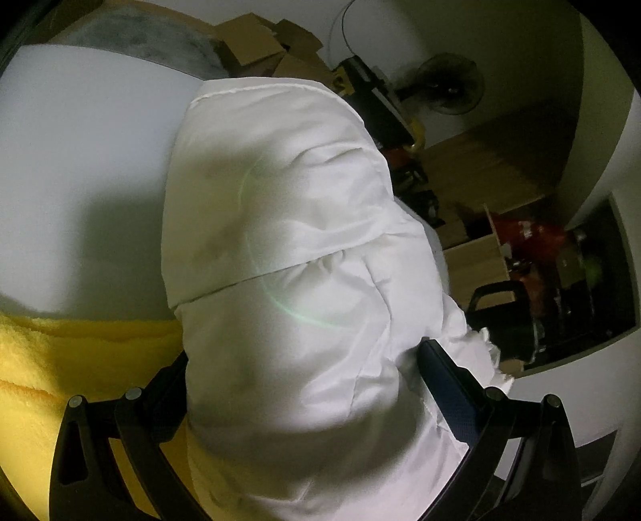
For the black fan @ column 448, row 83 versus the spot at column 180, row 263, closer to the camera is the spot at column 180, row 263.
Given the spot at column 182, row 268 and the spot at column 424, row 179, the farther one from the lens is the spot at column 424, row 179.
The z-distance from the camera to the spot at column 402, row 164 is one thousand five hundred fifty millimetres.
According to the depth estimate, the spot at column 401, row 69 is one thousand one hundred twenty-five millimetres from the camera.
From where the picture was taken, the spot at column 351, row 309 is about seventy-five millimetres away.
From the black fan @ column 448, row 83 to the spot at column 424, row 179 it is nine hundred seven millimetres.
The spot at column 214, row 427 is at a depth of sixty-four millimetres.
